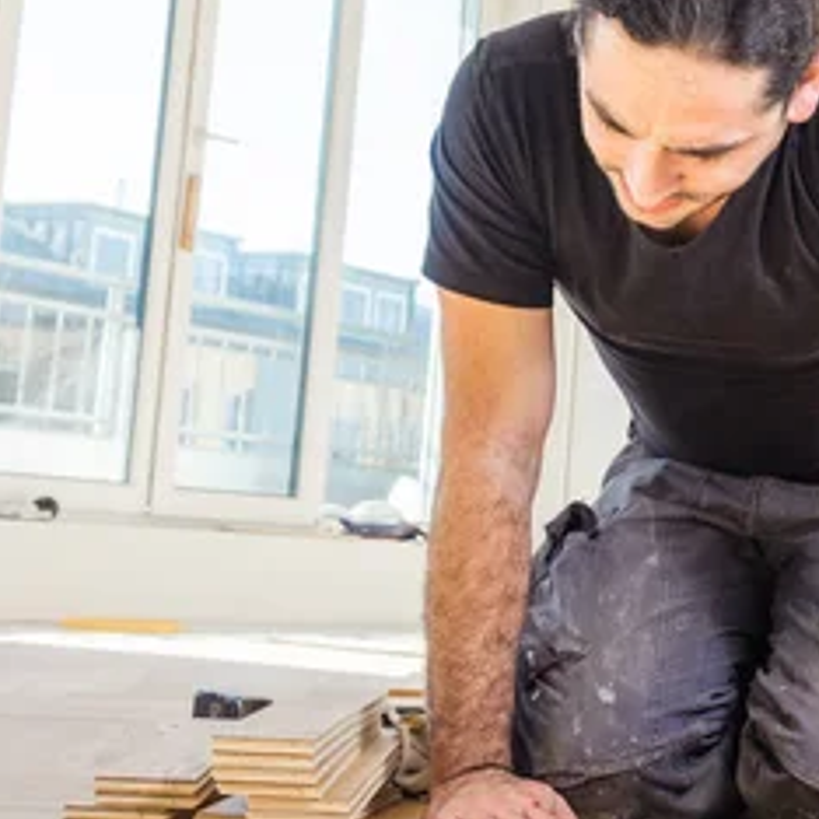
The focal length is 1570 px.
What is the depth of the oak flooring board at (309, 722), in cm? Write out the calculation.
Opposite edges: (211, 742), (378, 720)
Real span: about 15.6 cm
Apparent span = sqrt((378 - 211)^2 + (742 - 720)^2) = 168 px
Depth = focal length * real span / apparent span = 1570 * 15.6 / 168 = 145.8 cm
